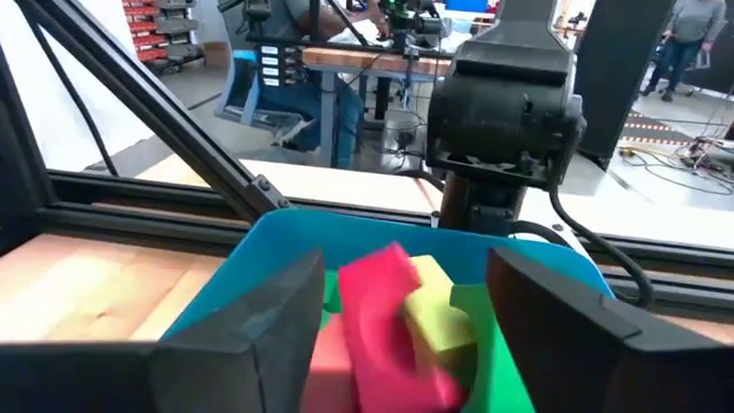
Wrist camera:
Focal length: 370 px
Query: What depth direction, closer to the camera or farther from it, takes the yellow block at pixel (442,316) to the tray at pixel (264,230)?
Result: farther
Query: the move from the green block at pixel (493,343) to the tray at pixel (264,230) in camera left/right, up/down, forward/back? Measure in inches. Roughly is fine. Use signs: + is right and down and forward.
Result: (-4, -1, 3)
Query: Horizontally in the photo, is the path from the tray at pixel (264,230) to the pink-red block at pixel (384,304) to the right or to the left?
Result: right
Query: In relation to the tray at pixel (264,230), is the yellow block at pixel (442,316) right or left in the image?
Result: right
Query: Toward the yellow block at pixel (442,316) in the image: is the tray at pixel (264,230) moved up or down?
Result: down
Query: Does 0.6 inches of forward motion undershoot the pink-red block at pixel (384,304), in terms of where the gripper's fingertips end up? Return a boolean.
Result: true
